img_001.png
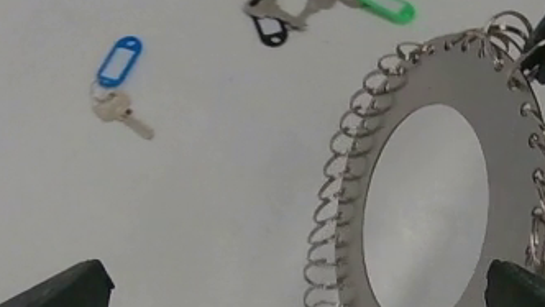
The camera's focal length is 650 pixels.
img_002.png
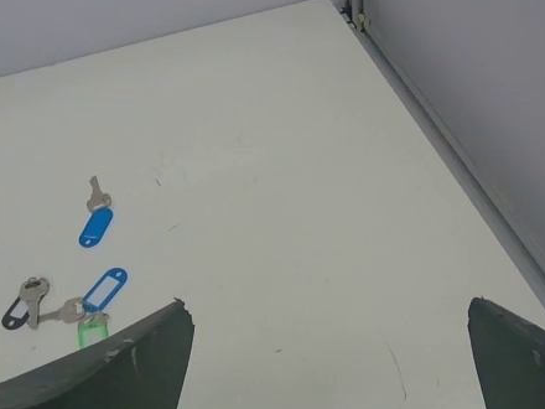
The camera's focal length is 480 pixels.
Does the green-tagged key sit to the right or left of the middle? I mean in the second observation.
Left.
